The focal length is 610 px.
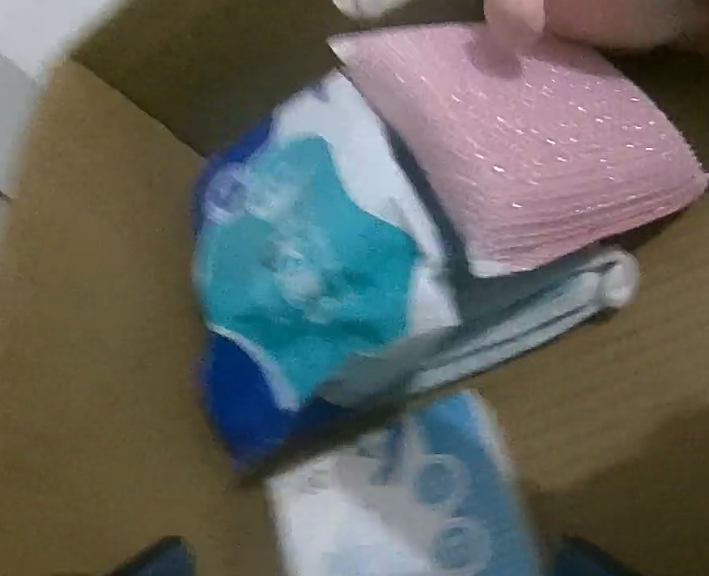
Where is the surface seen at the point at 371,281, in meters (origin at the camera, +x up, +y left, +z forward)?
(0.002, -0.004, 0.157)

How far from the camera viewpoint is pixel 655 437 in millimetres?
145

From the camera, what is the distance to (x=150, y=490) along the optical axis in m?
0.155

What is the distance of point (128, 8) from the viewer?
220 millimetres

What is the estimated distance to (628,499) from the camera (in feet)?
0.462

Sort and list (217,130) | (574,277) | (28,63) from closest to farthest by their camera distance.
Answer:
(574,277) < (217,130) < (28,63)

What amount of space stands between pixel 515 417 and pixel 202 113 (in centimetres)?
18.9

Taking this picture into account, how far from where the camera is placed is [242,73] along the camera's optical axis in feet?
0.829

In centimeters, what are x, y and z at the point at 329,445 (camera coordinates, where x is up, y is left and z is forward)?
(-4.9, 0.8, 18.8)

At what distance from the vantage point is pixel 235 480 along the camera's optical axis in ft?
0.616

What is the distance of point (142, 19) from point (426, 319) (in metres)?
0.176

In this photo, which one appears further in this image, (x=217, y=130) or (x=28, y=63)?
(x=28, y=63)

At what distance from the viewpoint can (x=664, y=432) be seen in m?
0.144

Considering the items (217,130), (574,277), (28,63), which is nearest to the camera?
(574,277)

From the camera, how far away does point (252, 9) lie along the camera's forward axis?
0.760 feet

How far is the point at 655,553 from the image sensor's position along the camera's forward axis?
131 millimetres

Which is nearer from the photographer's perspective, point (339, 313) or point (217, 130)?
point (339, 313)

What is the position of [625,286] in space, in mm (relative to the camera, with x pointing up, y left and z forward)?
(2, -73, 155)

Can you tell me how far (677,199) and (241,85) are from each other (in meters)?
0.183

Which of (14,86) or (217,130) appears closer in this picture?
(217,130)

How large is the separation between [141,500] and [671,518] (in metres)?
0.141

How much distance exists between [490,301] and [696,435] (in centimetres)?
6.7

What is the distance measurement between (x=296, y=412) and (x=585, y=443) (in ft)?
0.267
